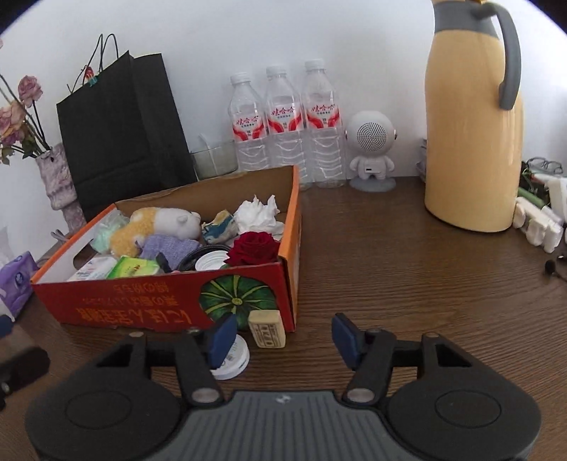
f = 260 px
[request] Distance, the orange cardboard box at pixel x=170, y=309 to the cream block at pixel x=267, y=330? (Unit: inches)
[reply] 3.2 inches
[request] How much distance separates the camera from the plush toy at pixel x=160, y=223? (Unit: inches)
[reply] 13.3 inches
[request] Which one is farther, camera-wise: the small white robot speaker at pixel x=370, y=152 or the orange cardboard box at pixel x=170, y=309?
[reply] the small white robot speaker
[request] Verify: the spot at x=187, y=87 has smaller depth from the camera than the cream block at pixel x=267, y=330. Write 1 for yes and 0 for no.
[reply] 0
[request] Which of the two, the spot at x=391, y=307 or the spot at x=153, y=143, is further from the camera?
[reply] the spot at x=153, y=143
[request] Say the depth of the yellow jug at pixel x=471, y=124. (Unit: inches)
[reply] 8.2 inches
